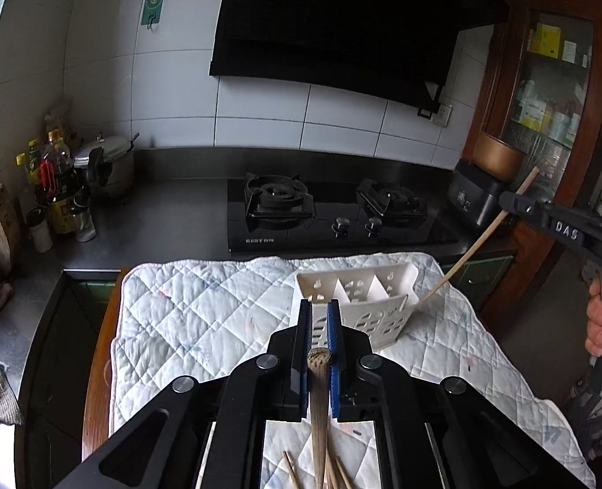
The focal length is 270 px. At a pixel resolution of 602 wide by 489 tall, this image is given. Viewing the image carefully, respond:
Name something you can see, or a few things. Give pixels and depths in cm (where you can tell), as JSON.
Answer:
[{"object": "single chopstick", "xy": [319, 412]}, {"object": "white utensil holder", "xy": [375, 306], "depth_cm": 34.2}, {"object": "quilted cloth", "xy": [211, 306], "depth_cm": 46.7}]

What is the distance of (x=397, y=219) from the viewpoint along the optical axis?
900mm

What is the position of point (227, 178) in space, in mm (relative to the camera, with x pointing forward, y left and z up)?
(986, 280, 247)

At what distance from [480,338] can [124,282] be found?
0.746 meters

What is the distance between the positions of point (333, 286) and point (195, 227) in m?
0.463

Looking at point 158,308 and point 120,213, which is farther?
point 120,213

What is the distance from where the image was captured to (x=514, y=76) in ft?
2.584

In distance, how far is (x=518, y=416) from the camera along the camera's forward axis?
0.983ft

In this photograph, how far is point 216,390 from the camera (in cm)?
7.4

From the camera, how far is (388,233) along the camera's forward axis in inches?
31.94

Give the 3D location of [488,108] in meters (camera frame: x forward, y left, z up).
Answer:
(0.968, -0.897, 0.661)

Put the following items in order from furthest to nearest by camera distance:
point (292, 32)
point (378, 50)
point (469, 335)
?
point (378, 50) → point (292, 32) → point (469, 335)

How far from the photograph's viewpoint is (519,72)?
0.757 metres

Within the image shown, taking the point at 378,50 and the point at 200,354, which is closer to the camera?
the point at 200,354

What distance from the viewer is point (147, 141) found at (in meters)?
0.848

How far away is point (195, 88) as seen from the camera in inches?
31.03

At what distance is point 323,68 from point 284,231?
1.884 feet

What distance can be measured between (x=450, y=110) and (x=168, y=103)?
1.196 meters
